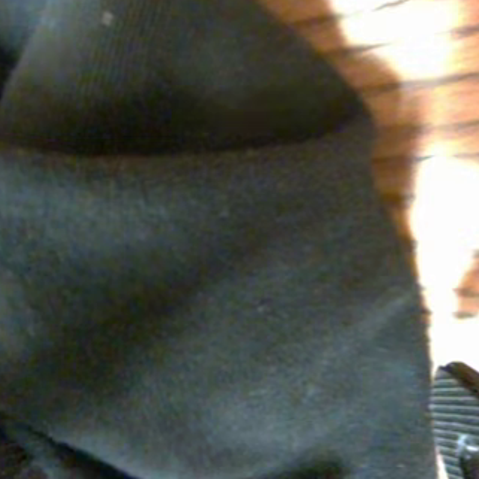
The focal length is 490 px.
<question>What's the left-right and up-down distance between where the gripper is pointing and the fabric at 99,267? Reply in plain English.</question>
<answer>Go 1.1 inches to the left and 1.0 inches up.</answer>
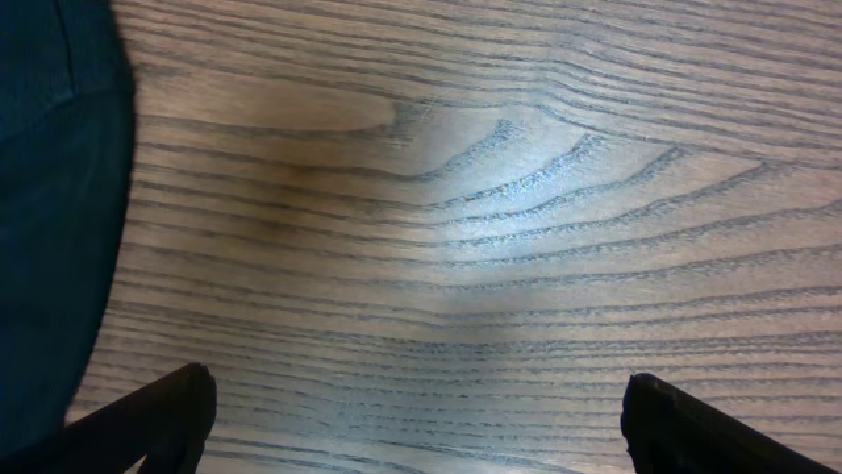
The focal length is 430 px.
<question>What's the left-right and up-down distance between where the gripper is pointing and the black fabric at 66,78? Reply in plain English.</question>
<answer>Go 4.4 inches to the left and 2.3 inches up.</answer>
